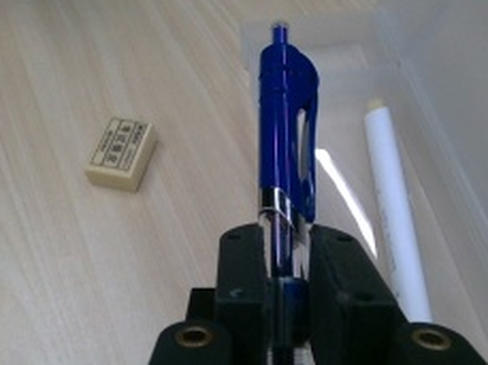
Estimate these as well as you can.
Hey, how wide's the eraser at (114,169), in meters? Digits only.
0.022
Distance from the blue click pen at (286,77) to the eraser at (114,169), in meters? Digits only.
0.122
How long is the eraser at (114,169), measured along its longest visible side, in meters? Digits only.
0.034
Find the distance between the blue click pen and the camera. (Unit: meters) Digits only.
0.097
